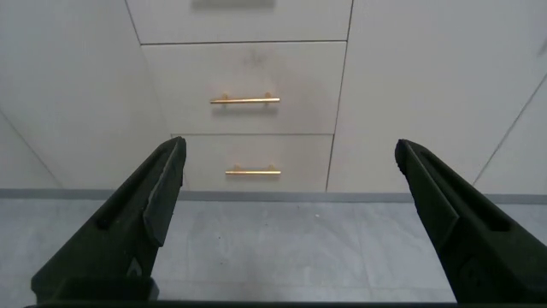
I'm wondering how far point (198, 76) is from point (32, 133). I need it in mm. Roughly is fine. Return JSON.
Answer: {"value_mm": 523}
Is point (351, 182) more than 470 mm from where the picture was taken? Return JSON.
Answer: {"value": true}
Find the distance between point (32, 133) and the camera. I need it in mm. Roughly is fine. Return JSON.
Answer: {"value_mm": 763}
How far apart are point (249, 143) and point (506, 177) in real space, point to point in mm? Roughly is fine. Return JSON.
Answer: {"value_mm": 777}
